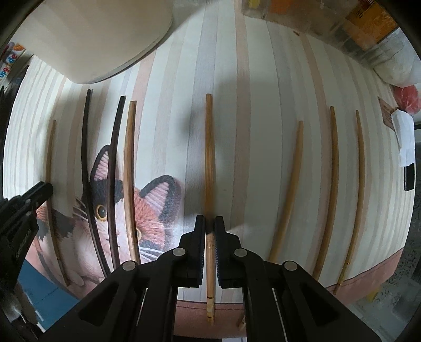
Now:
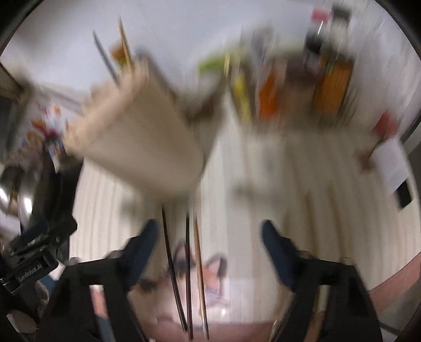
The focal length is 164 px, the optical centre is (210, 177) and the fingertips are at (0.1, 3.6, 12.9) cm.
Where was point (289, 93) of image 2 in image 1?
out of view
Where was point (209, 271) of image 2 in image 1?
[147, 207]
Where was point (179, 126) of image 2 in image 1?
out of view
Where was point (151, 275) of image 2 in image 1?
[65, 211]
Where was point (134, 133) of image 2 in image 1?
out of view
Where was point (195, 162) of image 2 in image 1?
[157, 21]
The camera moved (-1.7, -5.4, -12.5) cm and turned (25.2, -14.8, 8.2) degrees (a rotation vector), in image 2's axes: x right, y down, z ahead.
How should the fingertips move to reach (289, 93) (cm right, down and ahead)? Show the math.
In image 1: out of view, so can't triangulate
Estimated depth ≈ 21.6 cm
Right of the camera ≈ 12.6 cm
Down from the camera ≈ -13.5 cm
Offset = (right, down, depth) - fingertips = (12.6, -13.5, 21.6) - (0.1, 3.6, 12.9) = (12.5, -17.1, 8.7) cm
Is that point where the fingertips would close? no
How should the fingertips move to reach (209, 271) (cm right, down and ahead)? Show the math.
In image 1: (147, 207)
Lens distortion: too large to triangulate
Estimated depth ≈ 21.3 cm
Right of the camera ≈ -0.1 cm
Down from the camera ≈ 13.9 cm
Offset = (right, down, depth) - fingertips = (-0.1, 13.9, 21.3) - (0.1, 3.6, 12.9) = (-0.2, 10.3, 8.4) cm
Is that point where the fingertips would close? no
